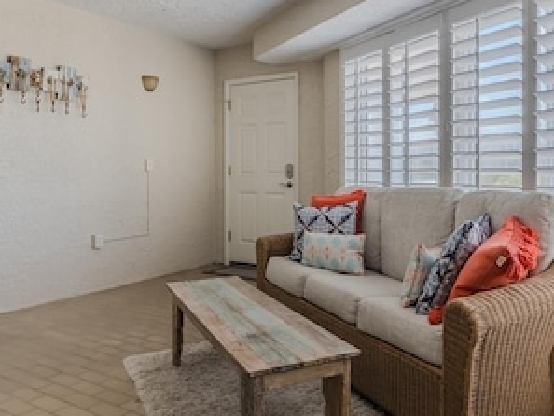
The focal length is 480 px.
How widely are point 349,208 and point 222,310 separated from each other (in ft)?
4.18

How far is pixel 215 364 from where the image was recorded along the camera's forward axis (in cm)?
276

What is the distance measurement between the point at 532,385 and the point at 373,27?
8.99ft

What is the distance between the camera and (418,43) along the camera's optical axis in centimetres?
332

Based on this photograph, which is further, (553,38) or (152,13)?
(152,13)

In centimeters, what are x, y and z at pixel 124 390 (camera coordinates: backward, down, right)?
(-254, 89, -74)

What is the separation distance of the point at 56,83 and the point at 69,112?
268 millimetres

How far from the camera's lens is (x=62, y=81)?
13.5 ft

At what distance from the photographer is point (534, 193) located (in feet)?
7.22

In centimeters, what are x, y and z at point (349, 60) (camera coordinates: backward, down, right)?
(-405, -128, 64)

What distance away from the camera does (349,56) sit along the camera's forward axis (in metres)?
4.04

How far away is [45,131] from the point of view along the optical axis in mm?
4091

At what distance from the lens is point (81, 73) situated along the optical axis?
4251 mm

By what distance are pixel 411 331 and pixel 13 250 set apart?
329 cm

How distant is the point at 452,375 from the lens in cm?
170

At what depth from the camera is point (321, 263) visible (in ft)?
9.89

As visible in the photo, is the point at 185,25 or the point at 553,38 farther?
the point at 185,25

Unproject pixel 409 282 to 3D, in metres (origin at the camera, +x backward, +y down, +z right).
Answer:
(-2.27, 0.34, 0.63)

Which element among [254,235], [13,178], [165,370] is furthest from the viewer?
[254,235]

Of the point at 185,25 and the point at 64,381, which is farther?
the point at 185,25

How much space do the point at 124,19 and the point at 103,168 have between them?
4.53 ft

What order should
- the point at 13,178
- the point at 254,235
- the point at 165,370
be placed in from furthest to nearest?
the point at 254,235 > the point at 13,178 > the point at 165,370

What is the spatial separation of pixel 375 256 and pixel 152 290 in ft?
7.67
